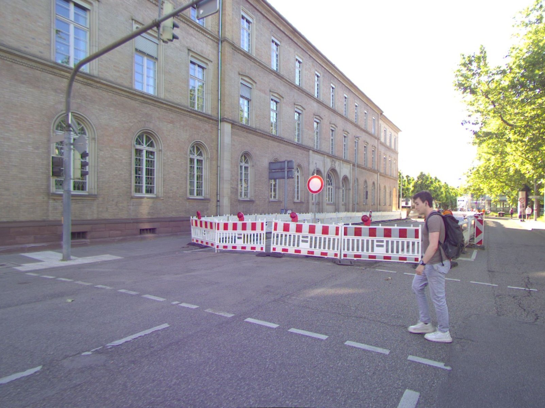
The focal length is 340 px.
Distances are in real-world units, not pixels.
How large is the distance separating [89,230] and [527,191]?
189 feet

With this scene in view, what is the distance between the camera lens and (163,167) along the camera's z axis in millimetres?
15256

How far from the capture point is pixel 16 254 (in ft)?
32.6

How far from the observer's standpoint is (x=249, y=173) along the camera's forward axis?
20419 millimetres

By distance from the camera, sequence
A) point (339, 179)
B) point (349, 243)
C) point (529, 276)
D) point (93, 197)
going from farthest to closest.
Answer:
point (339, 179), point (349, 243), point (93, 197), point (529, 276)

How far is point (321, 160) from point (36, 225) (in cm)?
2187

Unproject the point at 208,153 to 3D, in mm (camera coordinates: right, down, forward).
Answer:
(-3343, -2528, 17682)

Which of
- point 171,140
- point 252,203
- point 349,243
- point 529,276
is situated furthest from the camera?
point 252,203

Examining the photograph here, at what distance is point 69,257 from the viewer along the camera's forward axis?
32.1ft

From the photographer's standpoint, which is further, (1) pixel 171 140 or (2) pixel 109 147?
(1) pixel 171 140

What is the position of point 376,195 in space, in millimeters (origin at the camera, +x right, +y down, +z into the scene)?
(13609, -1093, 43373)

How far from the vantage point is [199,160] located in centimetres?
1780

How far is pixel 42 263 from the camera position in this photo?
890 centimetres

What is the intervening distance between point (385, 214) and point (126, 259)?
114 ft

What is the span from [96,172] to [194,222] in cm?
402

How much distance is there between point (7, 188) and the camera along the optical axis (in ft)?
34.1

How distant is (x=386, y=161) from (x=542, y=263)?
41.2 meters

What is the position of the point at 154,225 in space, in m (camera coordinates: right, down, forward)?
(-5.16, 0.93, 14.86)

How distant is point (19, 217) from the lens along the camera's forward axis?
35.1ft

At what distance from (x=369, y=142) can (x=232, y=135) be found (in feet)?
86.9

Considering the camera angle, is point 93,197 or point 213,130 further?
point 213,130

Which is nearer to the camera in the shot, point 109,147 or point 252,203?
point 109,147

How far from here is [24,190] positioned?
35.4ft
